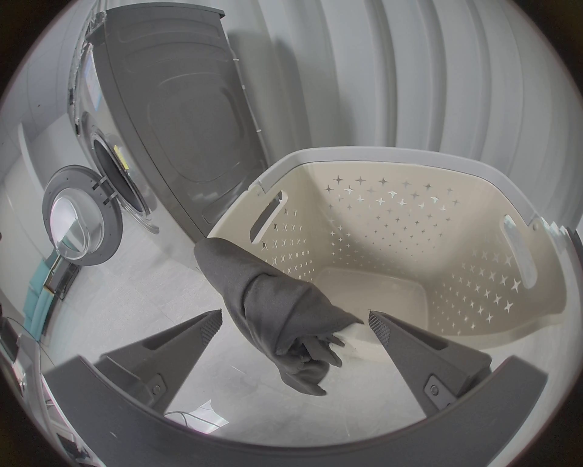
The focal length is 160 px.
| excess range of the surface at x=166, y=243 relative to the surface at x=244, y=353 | 13.1 cm |
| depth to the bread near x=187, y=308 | can't see any bread |
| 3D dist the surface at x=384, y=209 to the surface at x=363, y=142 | 41.5 cm |
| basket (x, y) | x=389, y=155 |
